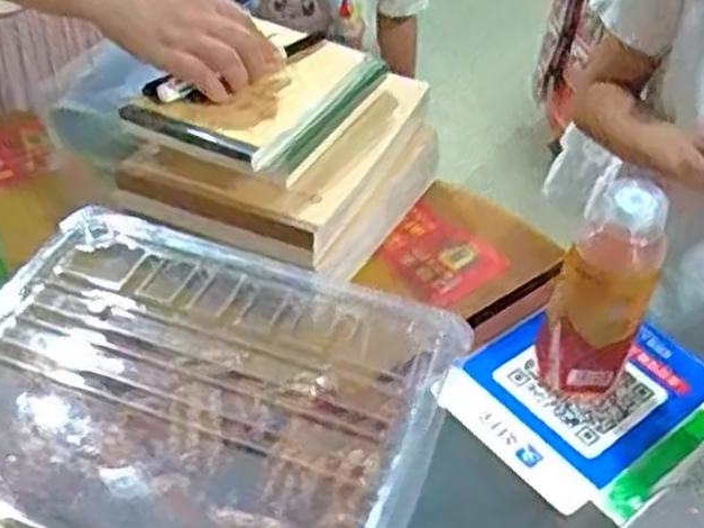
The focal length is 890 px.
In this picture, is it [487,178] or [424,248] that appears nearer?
[424,248]

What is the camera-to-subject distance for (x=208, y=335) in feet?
1.982

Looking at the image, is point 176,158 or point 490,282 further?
point 490,282

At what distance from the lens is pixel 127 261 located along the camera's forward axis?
25.52 inches

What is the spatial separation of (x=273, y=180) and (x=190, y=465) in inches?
9.72

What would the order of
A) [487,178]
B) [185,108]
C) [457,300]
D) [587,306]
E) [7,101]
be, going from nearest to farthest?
[587,306], [185,108], [457,300], [7,101], [487,178]

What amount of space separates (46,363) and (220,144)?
0.230m

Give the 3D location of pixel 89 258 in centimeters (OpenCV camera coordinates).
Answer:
(-19.2, -0.4, 64.6)

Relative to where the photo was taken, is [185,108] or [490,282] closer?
[185,108]

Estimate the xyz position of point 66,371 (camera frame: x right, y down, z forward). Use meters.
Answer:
(-0.186, 0.070, 0.575)

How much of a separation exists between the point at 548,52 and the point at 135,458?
2.008m

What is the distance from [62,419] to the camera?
0.559m

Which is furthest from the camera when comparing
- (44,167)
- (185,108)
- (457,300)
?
(44,167)

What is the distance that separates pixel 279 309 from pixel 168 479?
0.133 m

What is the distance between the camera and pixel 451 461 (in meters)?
0.783

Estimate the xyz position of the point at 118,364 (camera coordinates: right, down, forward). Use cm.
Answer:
(-15.5, 6.7, 58.7)

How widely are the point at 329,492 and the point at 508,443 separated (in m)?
0.181

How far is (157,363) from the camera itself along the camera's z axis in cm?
59.3

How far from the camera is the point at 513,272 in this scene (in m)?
0.862

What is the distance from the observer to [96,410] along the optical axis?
56.8 cm

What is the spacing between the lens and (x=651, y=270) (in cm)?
65.0

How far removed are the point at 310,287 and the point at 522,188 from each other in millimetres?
1849

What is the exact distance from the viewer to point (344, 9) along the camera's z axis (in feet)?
4.037
